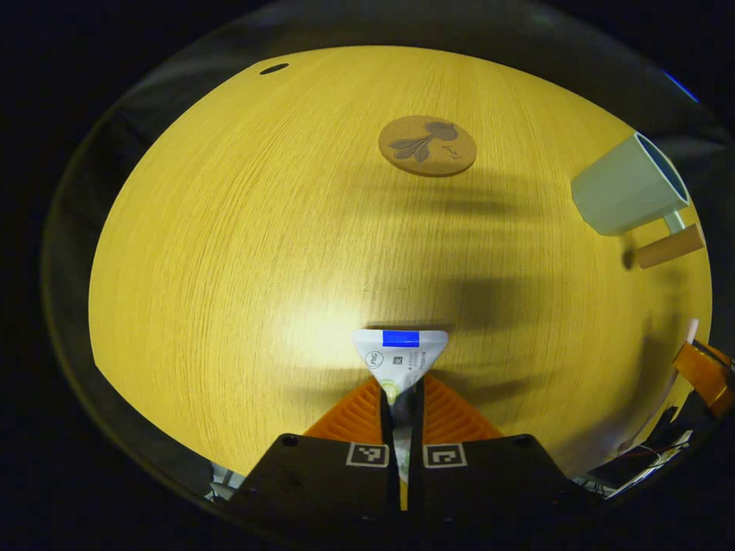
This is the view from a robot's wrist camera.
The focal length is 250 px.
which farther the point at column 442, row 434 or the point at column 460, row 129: The point at column 460, row 129.
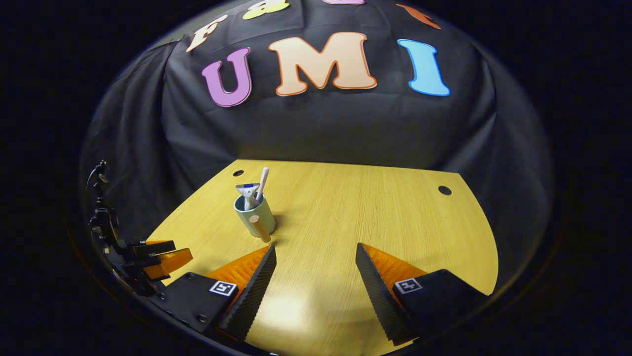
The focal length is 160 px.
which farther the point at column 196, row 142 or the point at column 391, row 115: The point at column 196, row 142.
